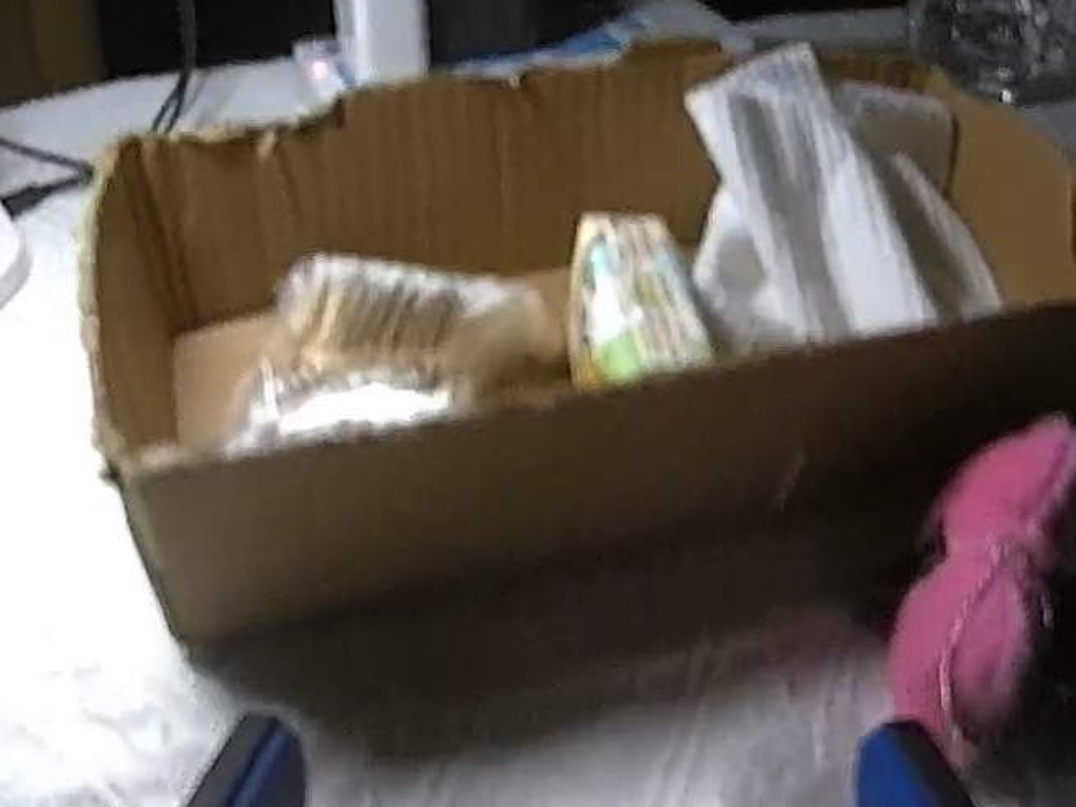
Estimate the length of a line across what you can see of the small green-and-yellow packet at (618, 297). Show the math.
Real size ≈ 3.0 cm
Endpoints: (569, 301), (695, 293)
Apparent size = √((695 - 569)² + (301 - 293)²) = 126 px
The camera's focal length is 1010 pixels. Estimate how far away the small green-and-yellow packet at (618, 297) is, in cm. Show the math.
Distance = focal length × real size / apparent size = 1010 × 3.0 / 126 = 24.0 cm
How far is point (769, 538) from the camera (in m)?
0.246
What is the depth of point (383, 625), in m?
0.223
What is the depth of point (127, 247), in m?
0.233
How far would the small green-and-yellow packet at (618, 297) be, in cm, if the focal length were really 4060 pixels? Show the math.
Distance = focal length × real size / apparent size = 4060 × 3.0 / 126 = 96.7 cm
